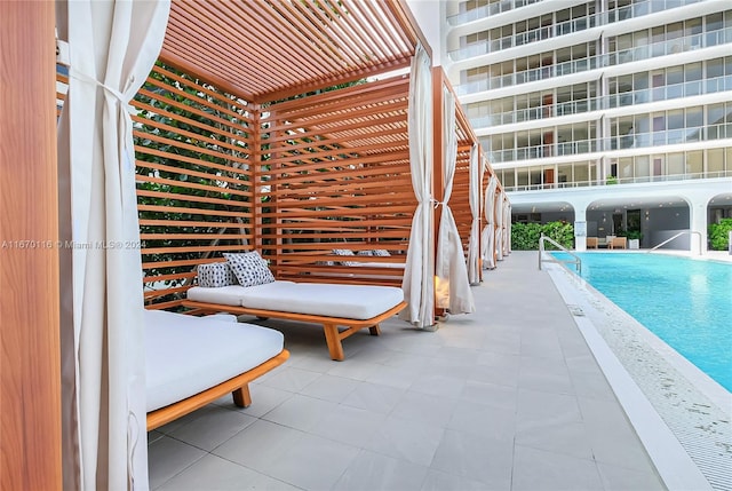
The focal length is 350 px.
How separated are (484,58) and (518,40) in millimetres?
1898

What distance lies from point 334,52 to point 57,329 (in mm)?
3795

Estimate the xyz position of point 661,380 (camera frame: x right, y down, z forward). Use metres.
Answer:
(1.93, 0.88, 2.32)

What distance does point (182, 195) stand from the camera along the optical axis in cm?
390

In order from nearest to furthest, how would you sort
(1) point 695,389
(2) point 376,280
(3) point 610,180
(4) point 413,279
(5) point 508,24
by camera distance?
(1) point 695,389 → (4) point 413,279 → (2) point 376,280 → (3) point 610,180 → (5) point 508,24

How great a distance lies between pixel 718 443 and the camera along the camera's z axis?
1.64 m

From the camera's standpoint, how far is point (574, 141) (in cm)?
1828

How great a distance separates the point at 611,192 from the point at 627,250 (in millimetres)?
2803

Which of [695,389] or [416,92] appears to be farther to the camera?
[416,92]

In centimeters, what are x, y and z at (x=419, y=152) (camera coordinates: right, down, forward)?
(56, -97, 371)

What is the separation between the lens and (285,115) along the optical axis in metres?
4.89

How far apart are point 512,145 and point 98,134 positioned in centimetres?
2109

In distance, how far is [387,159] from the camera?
4.31m

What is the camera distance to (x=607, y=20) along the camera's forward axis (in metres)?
17.5

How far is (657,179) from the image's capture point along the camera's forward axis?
54.6 feet

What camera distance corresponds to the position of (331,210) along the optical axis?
5020 millimetres

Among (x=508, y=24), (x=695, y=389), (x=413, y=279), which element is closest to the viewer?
(x=695, y=389)

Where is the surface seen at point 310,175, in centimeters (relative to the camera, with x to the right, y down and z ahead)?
(-75, -94, 477)

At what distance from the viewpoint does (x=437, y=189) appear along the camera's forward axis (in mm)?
4074

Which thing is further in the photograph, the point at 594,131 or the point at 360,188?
the point at 594,131

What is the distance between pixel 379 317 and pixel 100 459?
208cm

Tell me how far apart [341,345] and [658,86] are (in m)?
21.6

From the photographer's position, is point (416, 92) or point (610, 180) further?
point (610, 180)
